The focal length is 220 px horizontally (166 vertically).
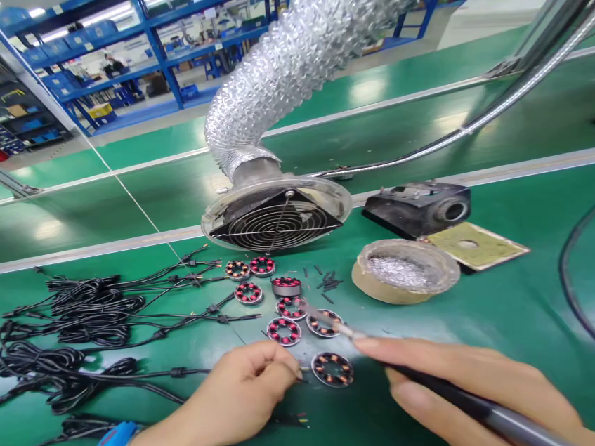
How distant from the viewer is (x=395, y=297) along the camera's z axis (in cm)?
28.9

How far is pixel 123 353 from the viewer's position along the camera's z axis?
0.780 feet

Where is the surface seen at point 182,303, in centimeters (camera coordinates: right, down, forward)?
(-15.7, 15.2, 27.8)

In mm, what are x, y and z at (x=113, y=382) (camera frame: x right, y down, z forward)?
(-199, 243, 184)

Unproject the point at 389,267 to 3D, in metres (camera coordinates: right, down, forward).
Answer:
(0.107, 0.076, 0.339)

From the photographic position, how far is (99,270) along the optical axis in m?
0.318

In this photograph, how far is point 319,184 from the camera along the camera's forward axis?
0.246 meters

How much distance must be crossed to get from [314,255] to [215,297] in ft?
0.545

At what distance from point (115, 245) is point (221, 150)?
31.8 cm

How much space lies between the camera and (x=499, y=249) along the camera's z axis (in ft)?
1.192

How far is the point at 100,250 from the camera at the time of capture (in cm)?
34.6

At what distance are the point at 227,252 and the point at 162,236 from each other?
0.502ft

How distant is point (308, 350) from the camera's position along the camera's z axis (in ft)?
0.830

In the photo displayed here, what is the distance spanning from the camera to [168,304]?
274 mm

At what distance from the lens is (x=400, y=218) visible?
1.373ft
